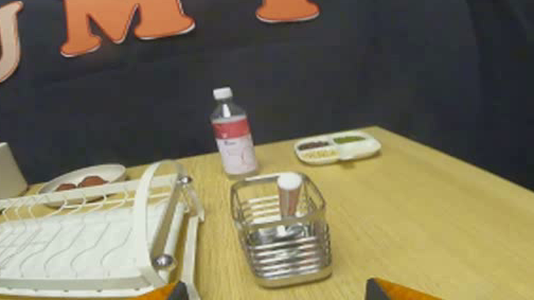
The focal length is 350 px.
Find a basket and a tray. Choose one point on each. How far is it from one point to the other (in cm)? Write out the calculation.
Basket: at (282, 230), depth ≈ 30.1 cm
Tray: at (336, 146), depth ≈ 65.2 cm
Difference across the image ≈ 16.6 cm
Depth difference = 65.2 - 30.1 = 35.1 cm
Total distance = √(difference across the image² + depth difference²) = √(16.6² + 35.1²) = 38.8 cm
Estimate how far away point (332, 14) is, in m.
0.754
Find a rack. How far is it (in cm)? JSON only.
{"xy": [43, 245], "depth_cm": 42.3}
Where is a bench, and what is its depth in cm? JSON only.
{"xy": [479, 241], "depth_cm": 29.2}
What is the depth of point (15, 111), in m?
0.738
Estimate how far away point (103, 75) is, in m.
0.744
